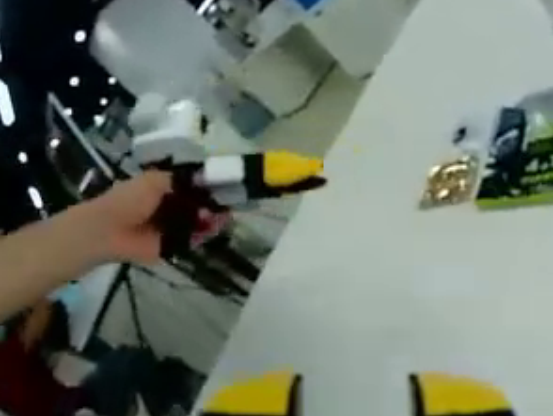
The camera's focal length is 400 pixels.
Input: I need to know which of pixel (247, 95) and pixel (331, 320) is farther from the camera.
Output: Pixel (247, 95), I'd say.
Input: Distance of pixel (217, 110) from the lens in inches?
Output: Close to 178.3 inches.
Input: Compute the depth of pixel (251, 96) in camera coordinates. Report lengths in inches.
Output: Somewhere near 167.3 inches.
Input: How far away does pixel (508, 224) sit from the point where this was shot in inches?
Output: Around 11.3 inches.
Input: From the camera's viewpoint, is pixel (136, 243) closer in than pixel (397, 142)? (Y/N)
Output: Y
